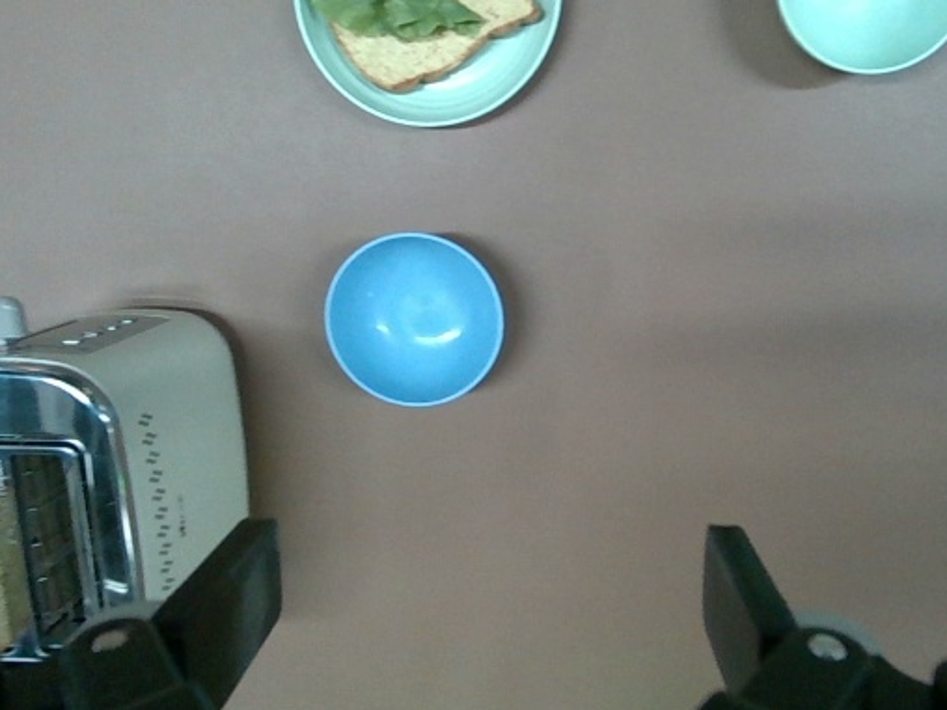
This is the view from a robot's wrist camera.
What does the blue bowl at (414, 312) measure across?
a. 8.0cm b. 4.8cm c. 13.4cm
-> c
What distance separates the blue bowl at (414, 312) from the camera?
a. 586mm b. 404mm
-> a
